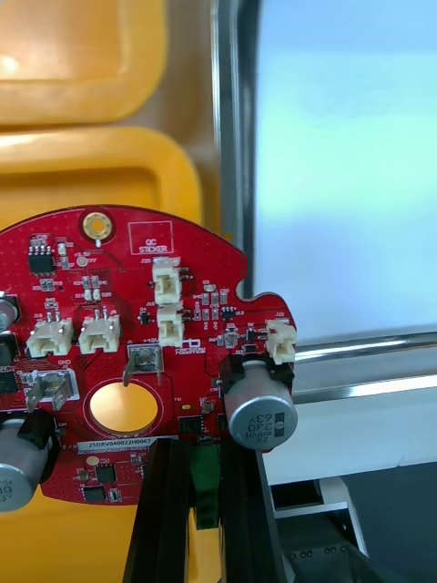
Input: Point [64, 419] closer than 23 cm to the lens? (yes/no)
Output: yes
Input: Tell me how far into the scene point [43, 155] sits, measured from the camera. Report lengths in cm.
Output: 13.9 cm
Input: Which of point [199, 93] and point [349, 482] is at the front, depth-wise?
Output: point [199, 93]
